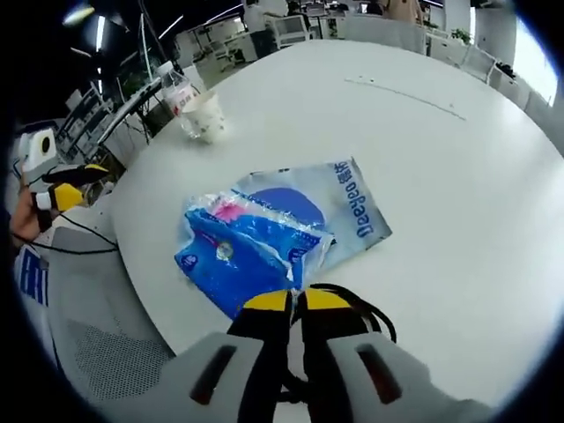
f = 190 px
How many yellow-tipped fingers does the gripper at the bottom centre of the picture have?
Two fingers
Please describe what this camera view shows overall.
A wide-angle view looks over a white table in an office, with two blue packets lying on it close to the gripper's black and yellow fingers. A cup and a clear bottle are towards the far left of the table. Chairs, desks and people are visible in the background.
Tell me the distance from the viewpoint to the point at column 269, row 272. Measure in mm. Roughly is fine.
Somewhere near 132 mm.
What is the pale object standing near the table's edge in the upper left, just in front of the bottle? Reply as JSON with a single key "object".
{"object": "cup"}
